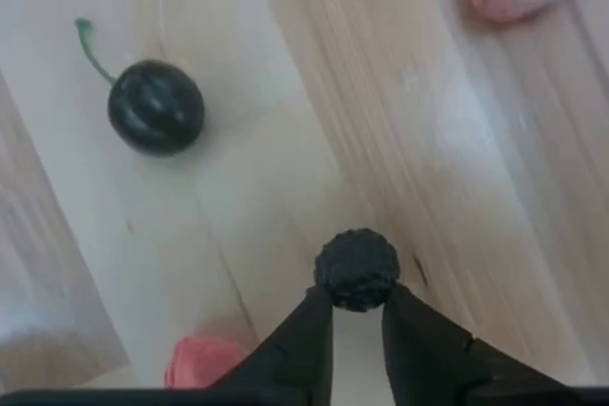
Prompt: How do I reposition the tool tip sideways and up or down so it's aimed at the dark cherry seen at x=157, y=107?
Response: 52 mm to the left and 48 mm up.

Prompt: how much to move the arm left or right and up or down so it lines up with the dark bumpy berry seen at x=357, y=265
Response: 0 mm to the right and 10 mm up.

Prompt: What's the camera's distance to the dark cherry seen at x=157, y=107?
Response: 108 mm.

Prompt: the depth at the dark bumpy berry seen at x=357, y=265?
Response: 106 mm.

